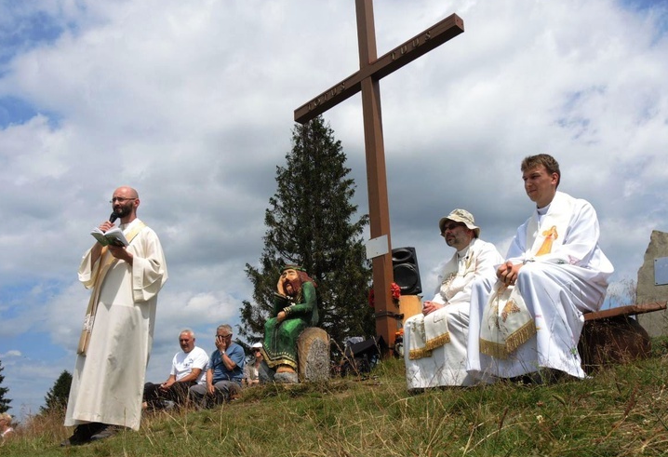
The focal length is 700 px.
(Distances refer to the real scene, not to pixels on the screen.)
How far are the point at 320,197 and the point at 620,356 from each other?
24.6 metres

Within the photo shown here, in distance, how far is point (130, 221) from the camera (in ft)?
23.5

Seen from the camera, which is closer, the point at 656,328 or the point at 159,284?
the point at 159,284

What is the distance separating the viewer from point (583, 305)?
4.96m

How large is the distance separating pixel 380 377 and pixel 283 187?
2263 centimetres

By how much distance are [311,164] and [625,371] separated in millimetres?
26007

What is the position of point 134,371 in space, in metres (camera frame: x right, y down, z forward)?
(-1.86, 1.34, 6.55)

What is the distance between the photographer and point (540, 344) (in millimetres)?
4622

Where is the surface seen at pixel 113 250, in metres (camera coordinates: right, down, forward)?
(-2.06, 0.21, 6.53)

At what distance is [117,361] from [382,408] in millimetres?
2888

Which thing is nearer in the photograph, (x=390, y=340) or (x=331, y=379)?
(x=331, y=379)

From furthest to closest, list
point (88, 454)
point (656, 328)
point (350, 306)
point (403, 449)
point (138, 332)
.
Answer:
point (350, 306), point (656, 328), point (138, 332), point (88, 454), point (403, 449)

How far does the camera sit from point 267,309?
26978mm

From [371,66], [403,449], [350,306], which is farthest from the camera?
[350,306]

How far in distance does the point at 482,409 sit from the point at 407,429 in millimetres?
582

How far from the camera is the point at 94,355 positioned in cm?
645

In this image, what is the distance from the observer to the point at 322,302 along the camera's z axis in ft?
83.8

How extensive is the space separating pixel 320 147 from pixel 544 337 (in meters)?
26.2

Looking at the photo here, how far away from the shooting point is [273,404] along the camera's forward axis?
20.6 ft

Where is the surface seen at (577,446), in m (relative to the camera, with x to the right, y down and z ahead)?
(1.00, 0.89, 2.88)

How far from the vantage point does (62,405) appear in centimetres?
1029

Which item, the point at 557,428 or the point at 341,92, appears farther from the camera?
the point at 341,92

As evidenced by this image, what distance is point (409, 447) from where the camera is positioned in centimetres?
309
